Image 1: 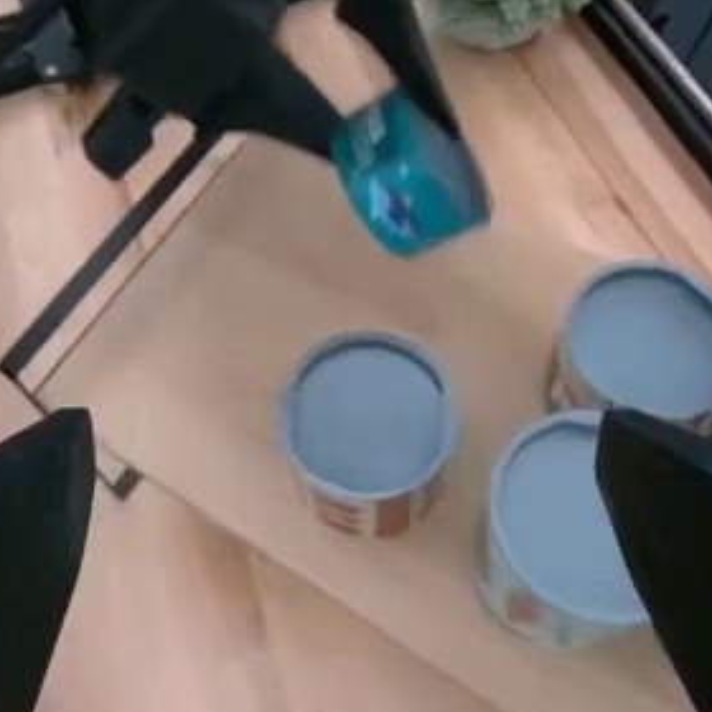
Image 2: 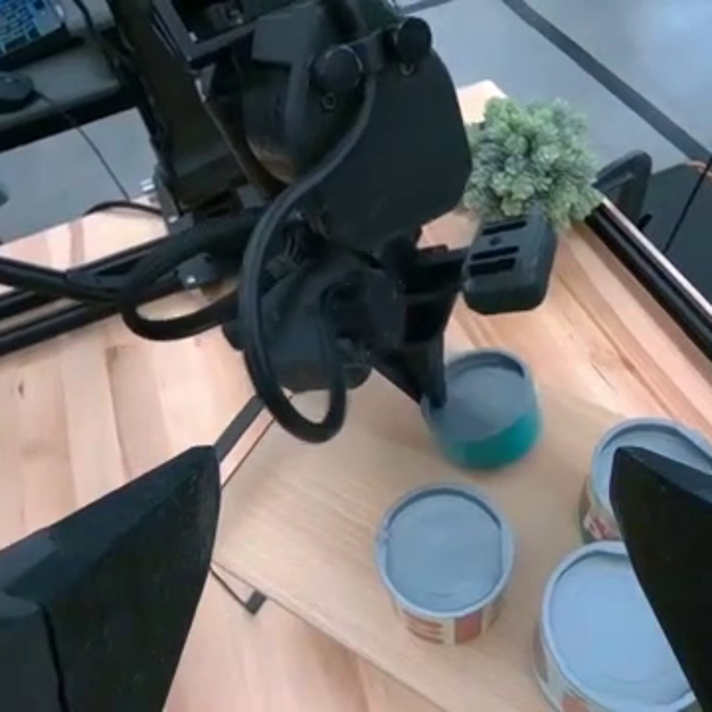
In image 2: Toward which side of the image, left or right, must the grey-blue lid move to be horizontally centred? left
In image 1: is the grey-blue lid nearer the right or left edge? right
